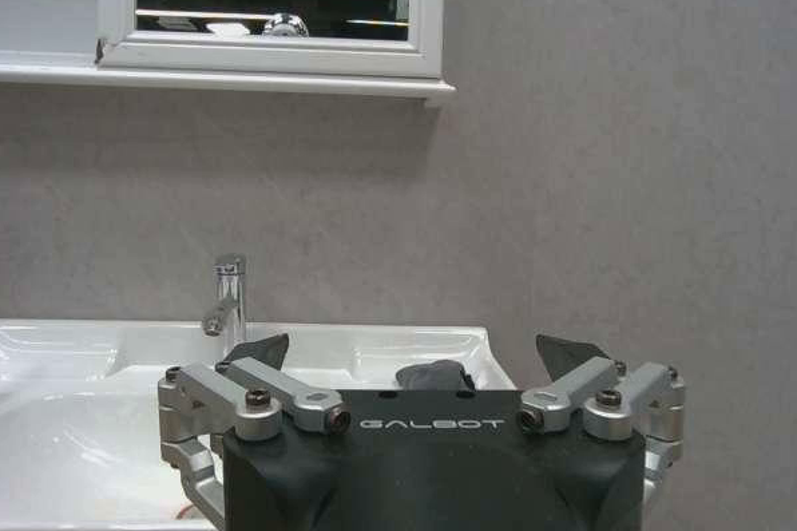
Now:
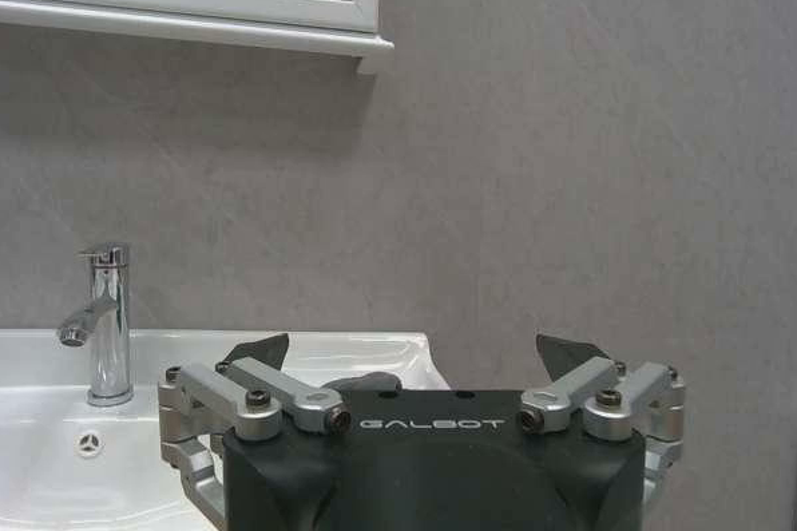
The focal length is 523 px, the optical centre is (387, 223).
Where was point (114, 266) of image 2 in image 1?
[235, 274]
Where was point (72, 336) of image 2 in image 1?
[212, 328]
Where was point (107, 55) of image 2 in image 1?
[222, 102]
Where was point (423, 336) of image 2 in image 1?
[483, 330]
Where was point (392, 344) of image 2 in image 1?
[456, 336]
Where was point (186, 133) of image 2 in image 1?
[285, 162]
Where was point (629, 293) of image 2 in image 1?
[671, 293]
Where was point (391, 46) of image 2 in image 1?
[452, 89]
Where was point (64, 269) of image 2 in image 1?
[193, 274]
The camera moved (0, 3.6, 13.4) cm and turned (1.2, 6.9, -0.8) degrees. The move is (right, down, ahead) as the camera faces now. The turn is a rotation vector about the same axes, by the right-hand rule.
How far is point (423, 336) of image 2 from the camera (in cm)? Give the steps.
In image 1: (483, 330)
Lens distortion: small
With the camera's turn undone = (483, 330) rotated by (-1.2, -6.9, 0.8) degrees = (418, 341)
Disparity in x = 418 - 423 = -5 px, too small to triangulate
Estimated depth: about 73.9 cm
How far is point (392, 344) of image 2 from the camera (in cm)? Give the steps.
In image 1: (456, 336)
Lens distortion: small
With the camera's turn undone = (456, 336) rotated by (-1.2, -6.9, 0.8) degrees = (391, 347)
Disparity in y = 347 - 344 = 3 px, too small to triangulate
Estimated depth: about 72.5 cm
